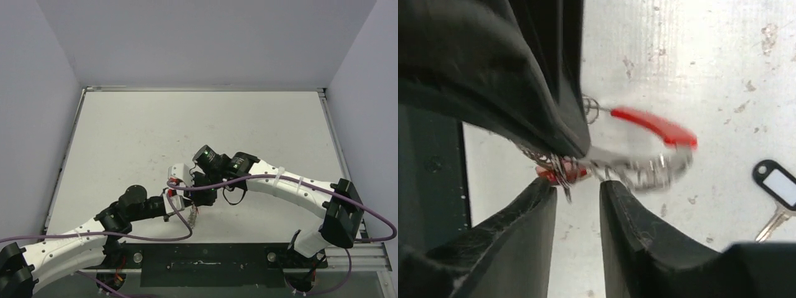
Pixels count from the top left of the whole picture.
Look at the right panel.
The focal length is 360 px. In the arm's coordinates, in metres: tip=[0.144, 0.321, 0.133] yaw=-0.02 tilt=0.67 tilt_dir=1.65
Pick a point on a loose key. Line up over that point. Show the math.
Loose key: at (784, 190)
Going straight down, the gripper lands at: (591, 130)
Error right in the picture ≈ 0.146 m
Error up in the picture ≈ -0.042 m
Picture right, in the arm's axes = (cos(yaw), sin(yaw)) = (cos(-0.02), sin(-0.02)) = (1.000, -0.020)
Picture up, in the arm's axes = (-sin(yaw), cos(yaw)) = (0.020, 1.000)
Move = error right * picture right + error up * picture up = 0.146 * (1.000, -0.020) + (-0.042) * (0.020, 1.000) = (0.145, -0.045) m
Goal = tip + move = (0.144, 0.321) + (0.145, -0.045) = (0.289, 0.276) m
Distance to move = sqrt(0.145^2 + (-0.045)^2) = 0.152 m
Lined up to begin with (within 0.02 m)? 0.152 >= 0.02, so no
